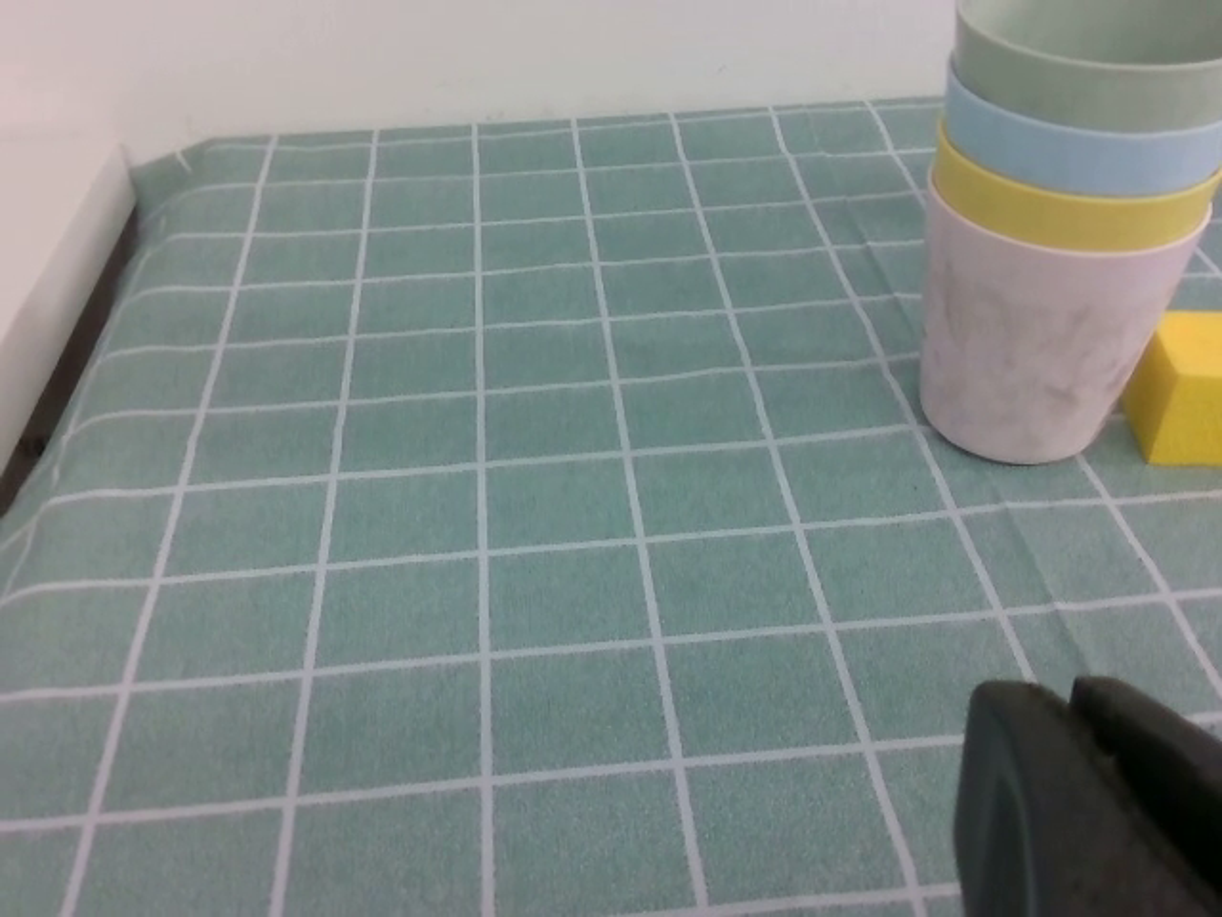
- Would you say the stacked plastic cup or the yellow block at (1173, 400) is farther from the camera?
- the yellow block
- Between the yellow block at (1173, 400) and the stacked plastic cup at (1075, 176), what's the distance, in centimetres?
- 9.8 centimeters
